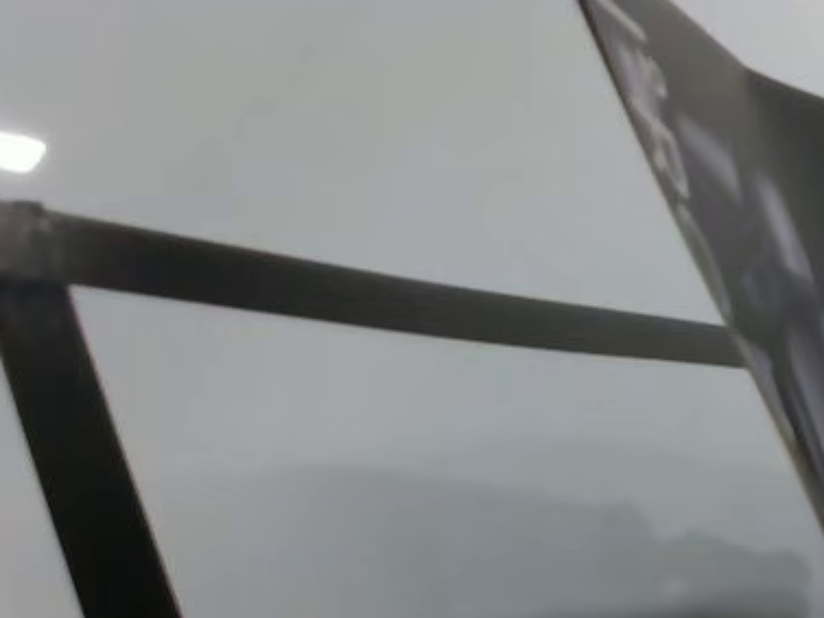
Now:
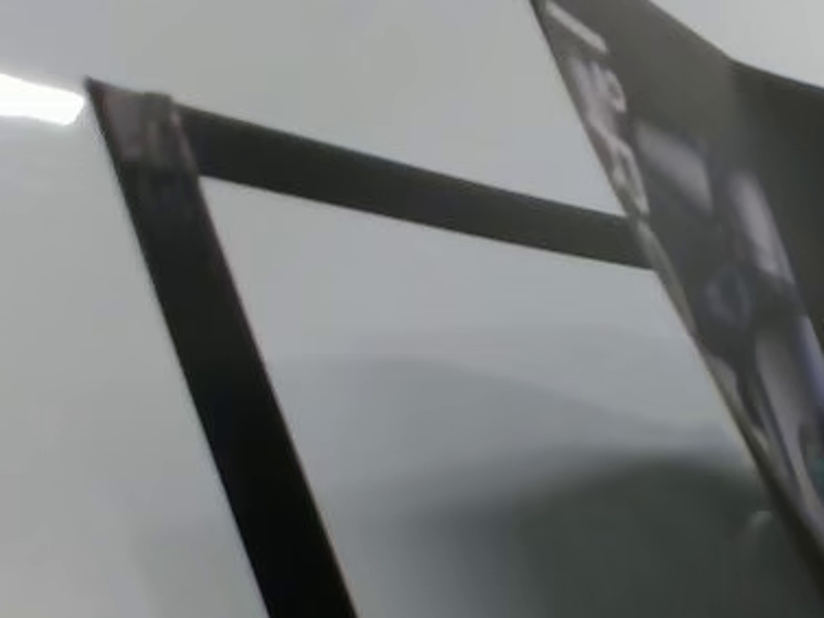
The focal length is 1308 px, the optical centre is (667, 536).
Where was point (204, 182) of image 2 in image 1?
[75, 290]
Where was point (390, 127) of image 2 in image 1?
[280, 220]
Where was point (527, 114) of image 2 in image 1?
[430, 197]
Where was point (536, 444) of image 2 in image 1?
[428, 538]
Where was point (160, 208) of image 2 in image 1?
[25, 320]
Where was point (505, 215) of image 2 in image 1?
[402, 302]
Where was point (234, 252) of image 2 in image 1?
[104, 360]
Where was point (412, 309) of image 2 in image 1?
[296, 406]
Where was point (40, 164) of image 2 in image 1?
out of view
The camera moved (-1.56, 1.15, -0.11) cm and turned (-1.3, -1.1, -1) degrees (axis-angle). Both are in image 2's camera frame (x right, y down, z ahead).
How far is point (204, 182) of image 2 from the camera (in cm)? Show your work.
Same point in image 1: (75, 290)
Lens distortion: small
With the camera's turn undone = (75, 290) rotated by (1.3, 1.1, 1) degrees = (107, 251)
Disparity in x = 107 − 204 = -97 px
Pixels from centre = 107 − 667 = -560 px
Depth = (focal length × move right − pixels from centre × move ahead) / disparity = (1308 × (-1.56) − (-560) × (-0.11)) / (-97) = (-2040.48 − 61.6) / (-97) = -2102.08 / (-97) = 21.7 cm
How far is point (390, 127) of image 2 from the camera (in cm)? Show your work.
Same point in image 1: (280, 220)
Lens distortion: small
With the camera's turn undone = (280, 220) rotated by (1.3, 1.1, 1) degrees = (311, 184)
Disparity in x = 311 − 390 = -79 px
Pixels from centre = 311 − 667 = -356 px
Depth = (focal length × move right − pixels from centre × move ahead) / disparity = (1308 × (-1.56) − (-356) × (-0.11)) / (-79) = (-2040.48 − 39.16) / (-79) = -2079.64 / (-79) = 26.3 cm
